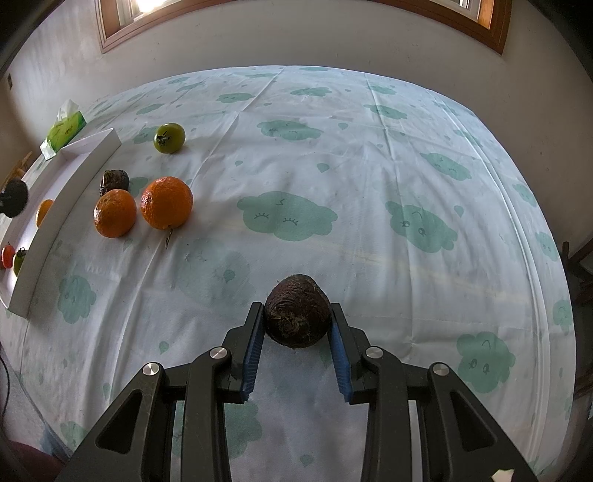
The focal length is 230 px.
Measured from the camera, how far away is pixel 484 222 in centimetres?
16.7

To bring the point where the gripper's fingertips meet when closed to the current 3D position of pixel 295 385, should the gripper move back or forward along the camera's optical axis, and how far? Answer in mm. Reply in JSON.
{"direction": "back", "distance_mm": 22}

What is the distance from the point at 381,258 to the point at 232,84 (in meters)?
0.41

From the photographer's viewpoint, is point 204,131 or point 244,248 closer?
point 244,248

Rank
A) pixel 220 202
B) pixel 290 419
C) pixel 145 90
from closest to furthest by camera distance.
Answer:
pixel 290 419
pixel 220 202
pixel 145 90

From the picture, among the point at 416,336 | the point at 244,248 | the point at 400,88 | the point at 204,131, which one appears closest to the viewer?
the point at 416,336

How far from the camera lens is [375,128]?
9.35 inches

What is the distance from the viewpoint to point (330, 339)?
106mm

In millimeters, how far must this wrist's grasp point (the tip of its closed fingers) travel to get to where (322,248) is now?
47

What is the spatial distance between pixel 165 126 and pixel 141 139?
9.7 cm

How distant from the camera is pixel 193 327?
0.12 m

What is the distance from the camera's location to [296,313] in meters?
0.10

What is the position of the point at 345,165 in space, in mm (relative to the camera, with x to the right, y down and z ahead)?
(46, -79, 195)

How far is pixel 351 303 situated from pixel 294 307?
45 millimetres

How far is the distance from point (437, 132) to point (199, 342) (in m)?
0.37

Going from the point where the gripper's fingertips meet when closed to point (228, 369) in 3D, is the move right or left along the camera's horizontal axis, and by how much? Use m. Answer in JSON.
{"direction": "left", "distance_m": 0.025}

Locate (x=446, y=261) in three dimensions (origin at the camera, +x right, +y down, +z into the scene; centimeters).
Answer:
(11.4, 0.8, 14.4)

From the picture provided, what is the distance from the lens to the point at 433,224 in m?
0.16

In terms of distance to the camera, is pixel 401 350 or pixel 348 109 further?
pixel 348 109

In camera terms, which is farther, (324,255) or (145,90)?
(145,90)

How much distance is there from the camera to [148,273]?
139 mm

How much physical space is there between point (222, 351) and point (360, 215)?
133 millimetres

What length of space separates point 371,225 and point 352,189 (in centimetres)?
3.8

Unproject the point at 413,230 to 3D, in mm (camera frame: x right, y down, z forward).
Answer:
(91, -17, 159)

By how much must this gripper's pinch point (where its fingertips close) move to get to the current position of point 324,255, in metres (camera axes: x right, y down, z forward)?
(0.018, -0.034, 0.018)

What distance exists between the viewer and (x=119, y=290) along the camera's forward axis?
5.15 inches

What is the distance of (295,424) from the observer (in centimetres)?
9.5
